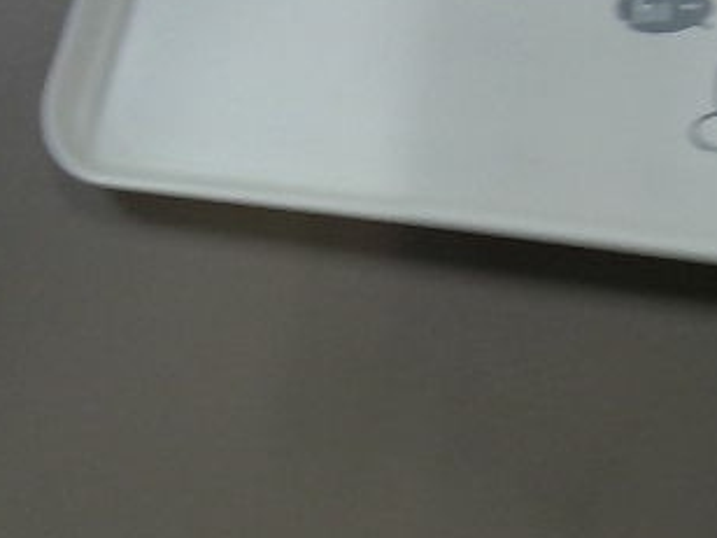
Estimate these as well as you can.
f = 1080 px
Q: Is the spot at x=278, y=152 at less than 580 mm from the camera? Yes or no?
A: Yes.
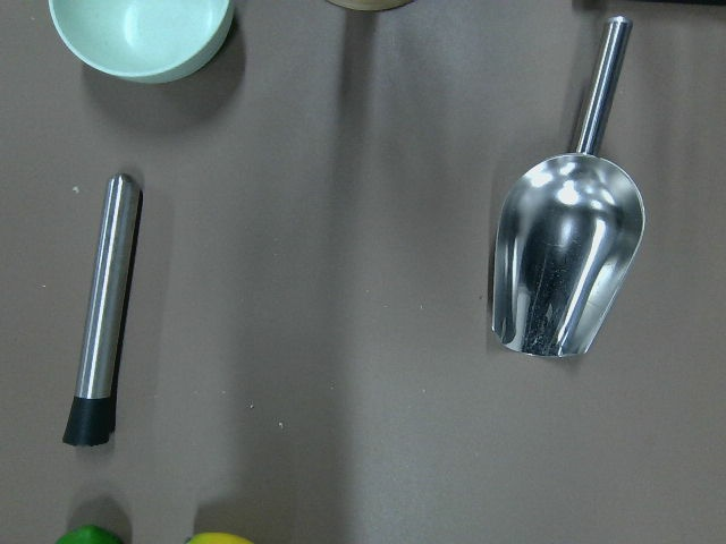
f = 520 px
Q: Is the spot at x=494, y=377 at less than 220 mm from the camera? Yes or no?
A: No.
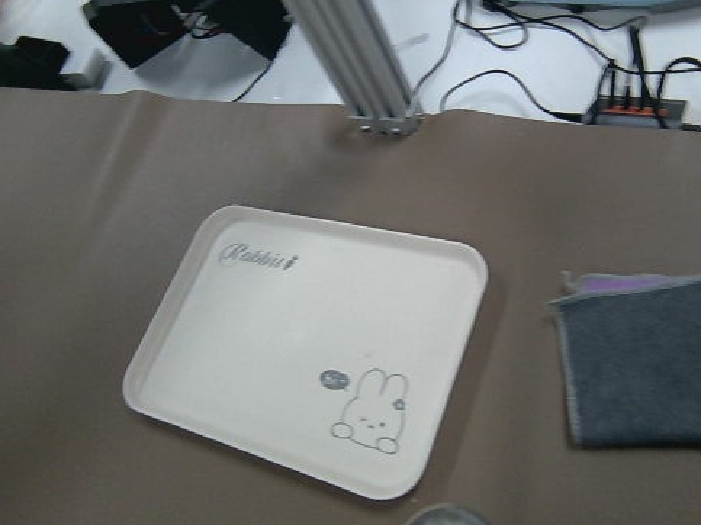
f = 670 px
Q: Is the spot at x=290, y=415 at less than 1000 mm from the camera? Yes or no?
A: Yes.
